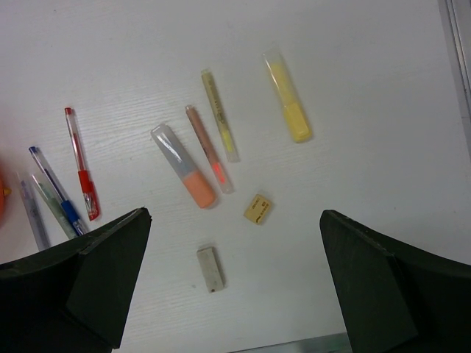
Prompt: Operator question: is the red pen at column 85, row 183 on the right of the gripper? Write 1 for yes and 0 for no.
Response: 0

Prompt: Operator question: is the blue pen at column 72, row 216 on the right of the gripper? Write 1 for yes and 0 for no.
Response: 0

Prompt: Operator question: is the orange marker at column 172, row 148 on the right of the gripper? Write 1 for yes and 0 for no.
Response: 0

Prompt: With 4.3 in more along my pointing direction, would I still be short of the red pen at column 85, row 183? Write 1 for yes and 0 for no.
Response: 1

